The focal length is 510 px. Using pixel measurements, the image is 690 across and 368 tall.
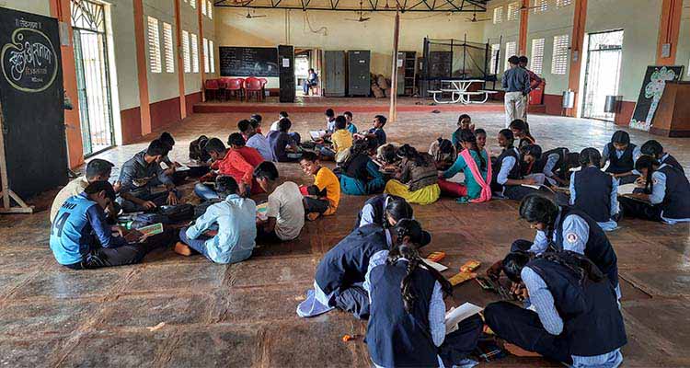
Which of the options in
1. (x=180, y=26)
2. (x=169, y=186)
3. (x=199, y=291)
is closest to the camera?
(x=199, y=291)

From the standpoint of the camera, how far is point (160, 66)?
39.5ft

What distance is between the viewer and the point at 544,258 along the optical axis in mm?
2453

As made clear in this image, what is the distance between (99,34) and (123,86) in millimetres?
1104

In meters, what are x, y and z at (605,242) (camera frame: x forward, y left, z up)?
(2.86, -1.46, -0.33)

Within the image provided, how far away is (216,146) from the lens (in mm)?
5773

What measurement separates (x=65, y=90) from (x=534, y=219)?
21.9 ft

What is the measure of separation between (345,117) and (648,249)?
5.25 metres

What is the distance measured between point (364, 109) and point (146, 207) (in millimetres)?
12393

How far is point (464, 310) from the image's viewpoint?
9.39ft

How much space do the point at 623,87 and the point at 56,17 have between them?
12.8 meters

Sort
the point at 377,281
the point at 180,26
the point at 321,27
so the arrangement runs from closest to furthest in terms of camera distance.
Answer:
the point at 377,281, the point at 180,26, the point at 321,27

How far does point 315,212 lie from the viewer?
5.13m

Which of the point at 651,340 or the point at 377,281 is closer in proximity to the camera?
the point at 377,281

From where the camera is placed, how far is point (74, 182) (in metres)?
4.16

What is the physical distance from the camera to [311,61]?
22.1 meters

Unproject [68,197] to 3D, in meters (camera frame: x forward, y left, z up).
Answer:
(4.09, 2.22, -0.11)

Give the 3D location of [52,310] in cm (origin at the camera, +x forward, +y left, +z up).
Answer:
(323, 185, -80)

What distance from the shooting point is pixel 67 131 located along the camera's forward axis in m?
7.20

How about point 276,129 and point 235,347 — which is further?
point 276,129

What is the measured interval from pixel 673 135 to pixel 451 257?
9.24 meters

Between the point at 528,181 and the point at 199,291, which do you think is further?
the point at 528,181

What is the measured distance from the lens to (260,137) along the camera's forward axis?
730 cm
